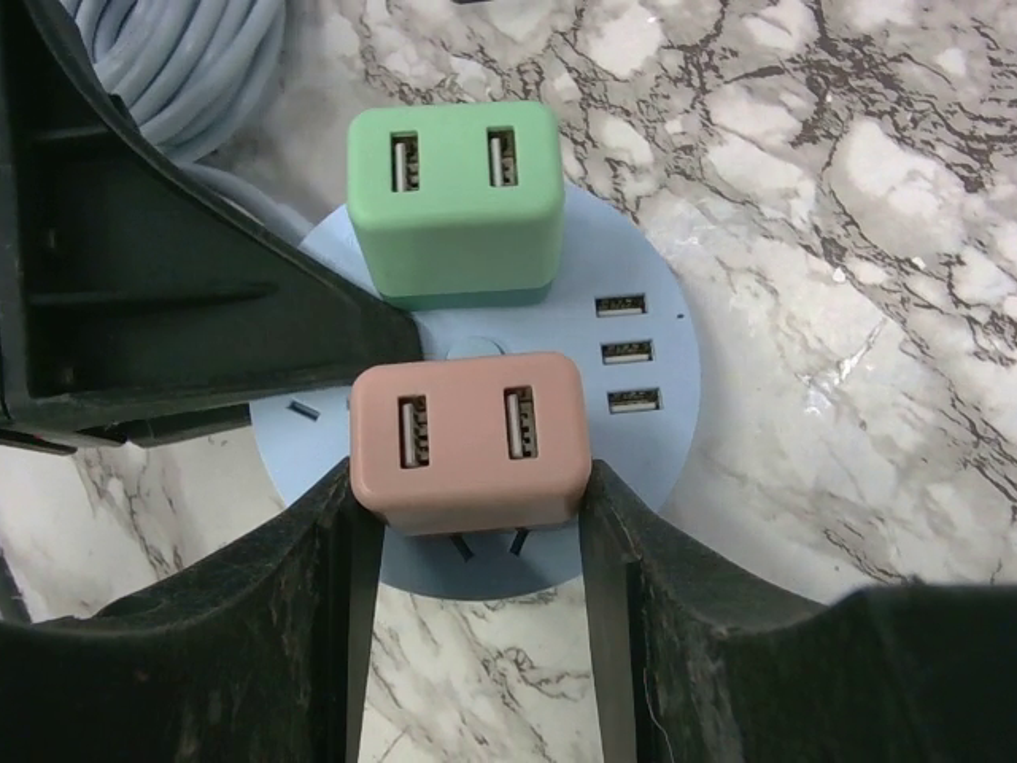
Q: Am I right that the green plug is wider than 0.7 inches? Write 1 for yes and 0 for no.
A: 1
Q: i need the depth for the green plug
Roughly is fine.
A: 5 inches
